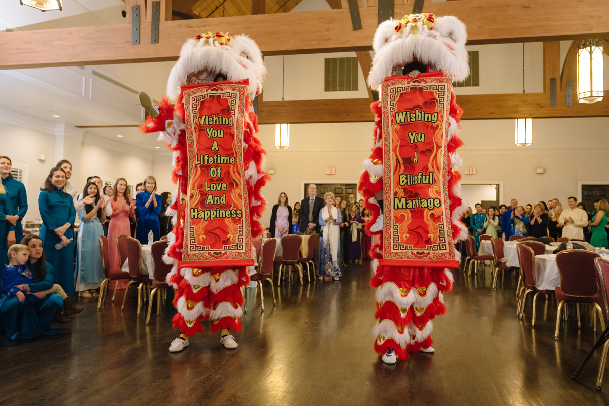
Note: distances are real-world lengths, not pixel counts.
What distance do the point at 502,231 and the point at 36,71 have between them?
10.0m

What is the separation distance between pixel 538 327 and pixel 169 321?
3434mm

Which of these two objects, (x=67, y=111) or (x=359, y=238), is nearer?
(x=67, y=111)

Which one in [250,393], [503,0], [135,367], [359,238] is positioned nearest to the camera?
[250,393]

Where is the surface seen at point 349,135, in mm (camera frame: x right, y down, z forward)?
(1382, -2046, 13203)

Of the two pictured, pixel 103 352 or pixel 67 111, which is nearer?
pixel 103 352

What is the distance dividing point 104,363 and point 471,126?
11.9 meters

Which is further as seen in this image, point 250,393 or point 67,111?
point 67,111

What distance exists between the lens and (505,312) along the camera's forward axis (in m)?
4.75

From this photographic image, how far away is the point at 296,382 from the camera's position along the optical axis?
8.05ft

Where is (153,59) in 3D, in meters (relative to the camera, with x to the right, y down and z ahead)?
(-1.75, -1.66, 5.00)

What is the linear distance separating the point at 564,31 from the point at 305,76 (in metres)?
9.77

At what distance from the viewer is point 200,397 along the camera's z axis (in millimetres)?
2215

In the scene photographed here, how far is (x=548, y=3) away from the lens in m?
4.25

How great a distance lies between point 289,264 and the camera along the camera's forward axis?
631cm

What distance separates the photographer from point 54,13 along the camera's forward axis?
7.38m

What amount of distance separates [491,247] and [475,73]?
22.5 ft

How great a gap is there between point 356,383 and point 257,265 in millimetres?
2446

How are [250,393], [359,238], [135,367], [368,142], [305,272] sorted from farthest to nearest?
[368,142], [359,238], [305,272], [135,367], [250,393]

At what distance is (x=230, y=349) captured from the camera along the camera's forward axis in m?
3.09

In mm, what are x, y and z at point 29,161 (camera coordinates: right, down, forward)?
(-5865, -881, 9242)

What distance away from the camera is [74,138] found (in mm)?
10258

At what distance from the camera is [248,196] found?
10.6ft
